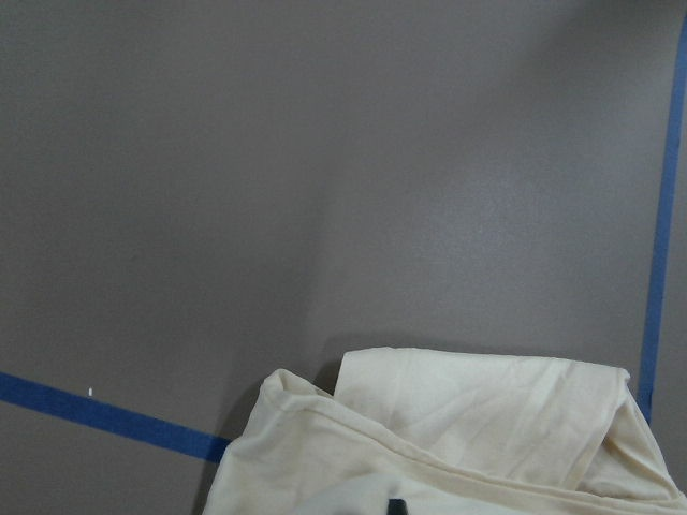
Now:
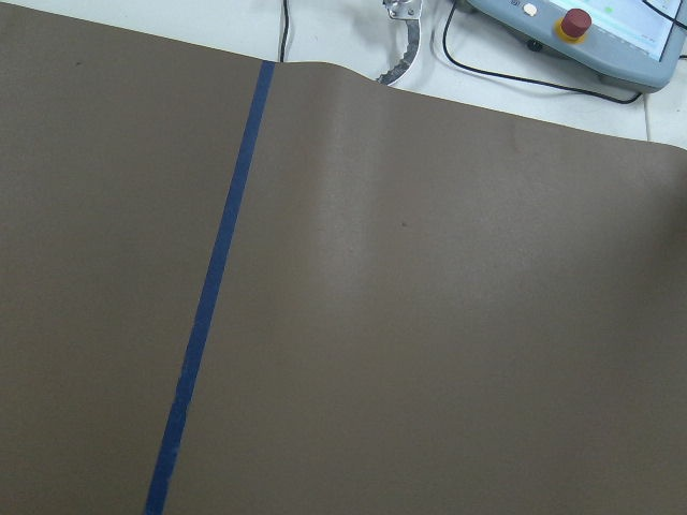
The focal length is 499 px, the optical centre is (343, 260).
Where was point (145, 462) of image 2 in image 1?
out of view
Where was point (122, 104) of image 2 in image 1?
out of view
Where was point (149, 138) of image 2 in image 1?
out of view
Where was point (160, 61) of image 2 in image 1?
out of view
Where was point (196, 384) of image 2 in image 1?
out of view
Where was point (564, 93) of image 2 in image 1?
out of view
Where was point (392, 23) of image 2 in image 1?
out of view
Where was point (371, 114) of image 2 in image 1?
out of view
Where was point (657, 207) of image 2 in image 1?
out of view
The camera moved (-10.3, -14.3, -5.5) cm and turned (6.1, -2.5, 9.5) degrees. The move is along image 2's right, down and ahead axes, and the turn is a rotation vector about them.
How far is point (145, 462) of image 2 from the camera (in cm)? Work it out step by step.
Same point in image 1: out of view, so can't triangulate
Estimated depth ≈ 28.0 cm
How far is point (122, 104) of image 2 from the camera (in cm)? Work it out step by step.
Same point in image 1: out of view, so can't triangulate
Estimated depth ≈ 35.7 cm
